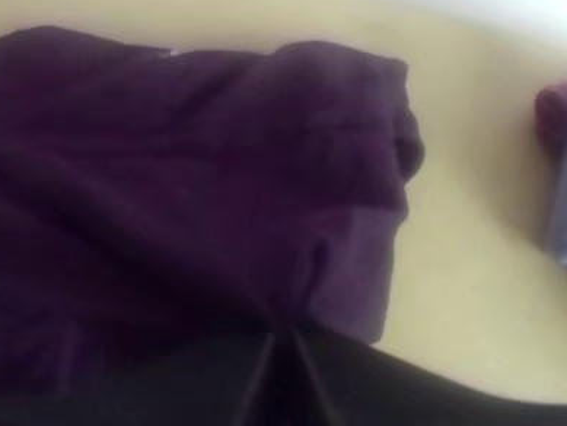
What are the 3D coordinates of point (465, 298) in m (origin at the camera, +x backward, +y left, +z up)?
(-0.225, -0.086, -0.041)

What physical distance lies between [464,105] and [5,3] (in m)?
0.346

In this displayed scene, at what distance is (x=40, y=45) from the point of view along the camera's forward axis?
0.263 meters

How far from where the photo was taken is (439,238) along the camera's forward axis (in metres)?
0.240

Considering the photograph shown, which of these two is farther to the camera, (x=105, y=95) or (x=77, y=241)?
(x=105, y=95)

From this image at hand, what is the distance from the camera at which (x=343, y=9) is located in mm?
327

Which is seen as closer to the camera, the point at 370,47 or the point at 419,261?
the point at 419,261

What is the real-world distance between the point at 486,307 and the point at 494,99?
0.140 m

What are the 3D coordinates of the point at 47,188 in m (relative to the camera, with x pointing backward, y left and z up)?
(-0.210, 0.107, 0.010)

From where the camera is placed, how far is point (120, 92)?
25.1 centimetres

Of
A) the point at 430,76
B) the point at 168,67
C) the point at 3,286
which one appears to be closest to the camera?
the point at 3,286

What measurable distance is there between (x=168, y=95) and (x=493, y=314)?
0.643ft

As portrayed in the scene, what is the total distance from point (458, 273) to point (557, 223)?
0.057 metres

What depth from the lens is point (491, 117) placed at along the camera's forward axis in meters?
0.283

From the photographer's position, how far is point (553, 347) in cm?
21.2

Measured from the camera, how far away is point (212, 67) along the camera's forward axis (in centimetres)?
25.9

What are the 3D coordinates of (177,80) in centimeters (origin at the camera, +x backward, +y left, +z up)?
(-25.4, 5.6, 6.9)

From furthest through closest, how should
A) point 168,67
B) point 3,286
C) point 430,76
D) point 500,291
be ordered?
point 430,76, point 168,67, point 500,291, point 3,286

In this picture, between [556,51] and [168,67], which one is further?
[556,51]

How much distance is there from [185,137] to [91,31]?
13.5 centimetres

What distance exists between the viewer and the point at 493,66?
30.8 cm

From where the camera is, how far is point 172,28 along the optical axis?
0.309 meters

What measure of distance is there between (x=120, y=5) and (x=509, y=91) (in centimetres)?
27.3
